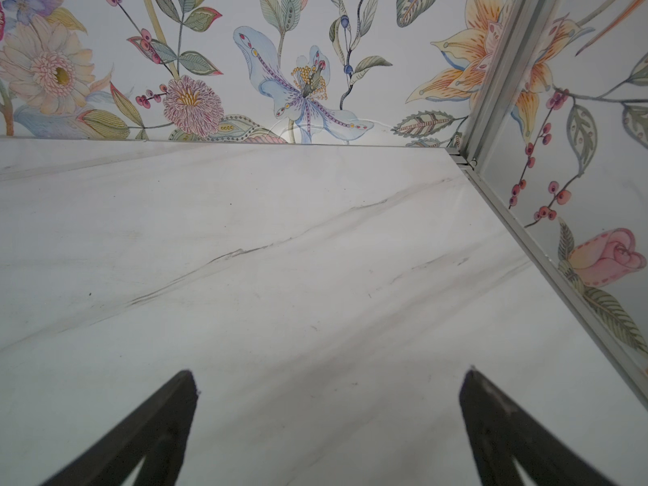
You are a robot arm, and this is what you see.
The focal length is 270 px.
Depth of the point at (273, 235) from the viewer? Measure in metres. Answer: 0.278 metres, roughly.
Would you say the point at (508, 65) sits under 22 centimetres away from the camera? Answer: no
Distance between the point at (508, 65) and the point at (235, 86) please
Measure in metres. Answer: approx 0.399 metres
